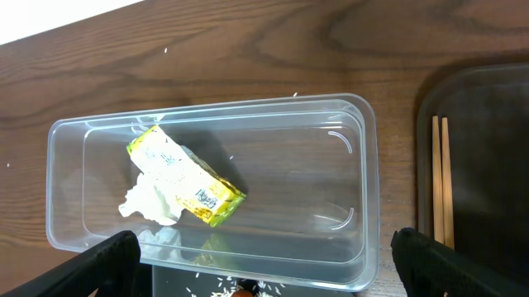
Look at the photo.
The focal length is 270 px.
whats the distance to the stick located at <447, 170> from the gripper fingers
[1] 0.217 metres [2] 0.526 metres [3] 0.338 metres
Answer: 1
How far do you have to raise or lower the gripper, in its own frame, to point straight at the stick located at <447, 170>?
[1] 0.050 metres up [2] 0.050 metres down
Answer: 2
